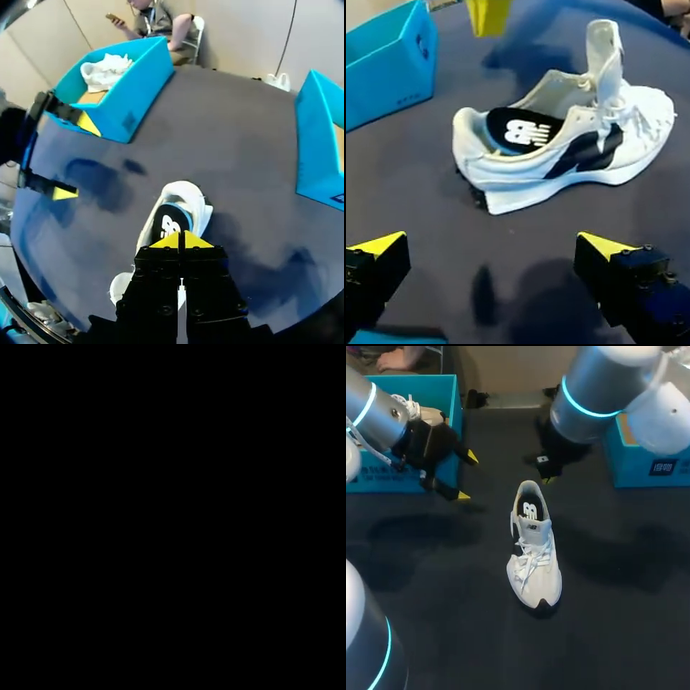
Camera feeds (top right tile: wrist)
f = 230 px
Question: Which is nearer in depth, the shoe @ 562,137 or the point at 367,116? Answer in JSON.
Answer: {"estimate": "shoe @ 562,137"}

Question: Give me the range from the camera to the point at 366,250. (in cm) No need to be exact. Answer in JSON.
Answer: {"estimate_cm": 7}

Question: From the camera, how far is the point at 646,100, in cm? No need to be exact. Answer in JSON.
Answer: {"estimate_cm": 25}

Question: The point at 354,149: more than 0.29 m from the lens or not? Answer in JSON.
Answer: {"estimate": true}

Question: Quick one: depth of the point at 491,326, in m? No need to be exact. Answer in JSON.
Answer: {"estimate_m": 0.21}

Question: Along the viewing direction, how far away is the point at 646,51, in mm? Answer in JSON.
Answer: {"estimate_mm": 406}

